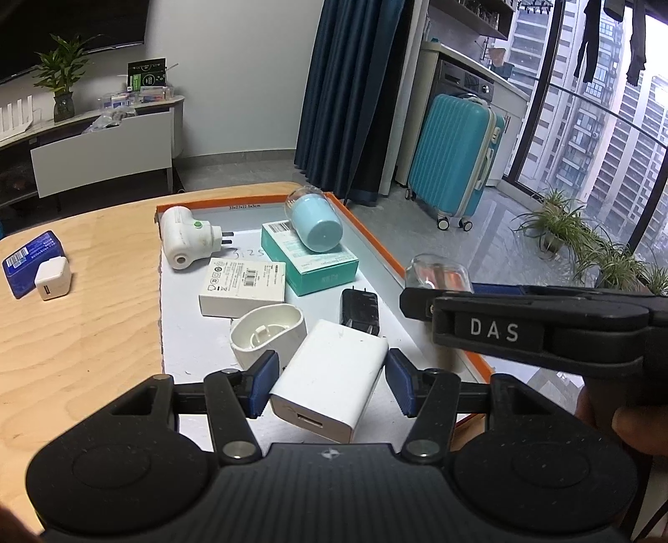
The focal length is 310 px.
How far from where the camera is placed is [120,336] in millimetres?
225

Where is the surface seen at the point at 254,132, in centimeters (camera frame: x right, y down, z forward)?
(-45.8, -88.3, 159.0)

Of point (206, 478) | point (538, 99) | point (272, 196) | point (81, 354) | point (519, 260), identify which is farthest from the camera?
point (538, 99)

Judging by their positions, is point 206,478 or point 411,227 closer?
point 206,478

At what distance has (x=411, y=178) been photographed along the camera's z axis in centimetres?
156.3

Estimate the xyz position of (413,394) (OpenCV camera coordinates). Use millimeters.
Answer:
(28, 38, 103)

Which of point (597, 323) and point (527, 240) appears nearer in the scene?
point (597, 323)

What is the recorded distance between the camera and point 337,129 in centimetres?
129.5

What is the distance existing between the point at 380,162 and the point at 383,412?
130.0cm

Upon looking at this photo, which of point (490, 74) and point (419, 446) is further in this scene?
point (490, 74)

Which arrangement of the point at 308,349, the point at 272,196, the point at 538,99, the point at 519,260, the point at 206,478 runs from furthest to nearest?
1. the point at 538,99
2. the point at 519,260
3. the point at 272,196
4. the point at 308,349
5. the point at 206,478

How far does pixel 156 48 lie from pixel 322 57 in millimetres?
844

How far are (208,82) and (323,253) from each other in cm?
152.7

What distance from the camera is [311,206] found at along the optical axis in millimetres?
302

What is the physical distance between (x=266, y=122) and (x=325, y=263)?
5.299ft

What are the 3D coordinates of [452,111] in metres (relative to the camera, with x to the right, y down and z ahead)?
(0.541, -0.804, 1.190)

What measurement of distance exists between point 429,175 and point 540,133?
1.595 metres

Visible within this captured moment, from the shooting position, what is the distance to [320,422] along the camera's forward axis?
11.9 centimetres

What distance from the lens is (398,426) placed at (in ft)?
0.711

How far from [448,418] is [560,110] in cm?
290.3

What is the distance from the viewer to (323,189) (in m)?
1.489

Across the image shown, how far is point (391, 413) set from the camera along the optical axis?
8.83 inches

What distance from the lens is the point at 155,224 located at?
0.365m
